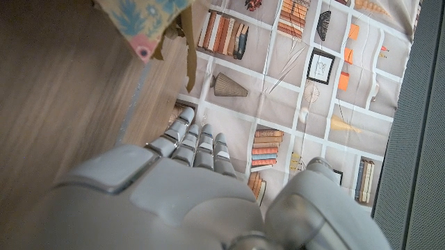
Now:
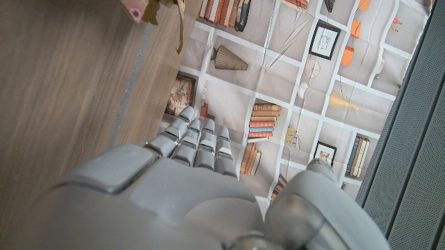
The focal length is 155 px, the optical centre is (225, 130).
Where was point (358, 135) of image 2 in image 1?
[362, 158]
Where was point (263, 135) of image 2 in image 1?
[266, 162]
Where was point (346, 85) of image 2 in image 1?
[345, 109]
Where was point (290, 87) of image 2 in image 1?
[291, 112]
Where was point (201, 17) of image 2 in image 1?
[200, 46]
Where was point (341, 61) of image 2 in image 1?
[338, 85]
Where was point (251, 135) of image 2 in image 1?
[254, 163]
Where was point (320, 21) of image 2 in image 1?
[315, 49]
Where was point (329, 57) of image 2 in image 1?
[327, 82]
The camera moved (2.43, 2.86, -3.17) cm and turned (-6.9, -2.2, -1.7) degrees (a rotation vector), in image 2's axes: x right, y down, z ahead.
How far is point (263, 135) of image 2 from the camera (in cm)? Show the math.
Match in image 1: (266, 162)
Lens distortion: small
Corrected for the turn = (266, 162) rotated by (6.9, 2.2, 1.7) degrees = (271, 144)
Parallax in y = 144 - 135 = 9 px, too small to triangulate
Depth ≈ 59.5 cm
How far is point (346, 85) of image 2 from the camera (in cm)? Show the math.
Match in image 1: (345, 109)
Lens distortion: small
Corrected for the turn = (345, 109) rotated by (6.9, 2.2, 1.7) degrees = (359, 92)
Parallax in x = 359 - 346 = 13 px
Pixels from centre = 359 - 225 = 134 px
Depth = (focal length * move right - pixels from centre * move ahead) / parallax = (155 * 2.43 - 134 * (-3.17)) / 13 = (376.65 - (-424.78)) / 13 = 801.43 / 13 = 61.6 cm
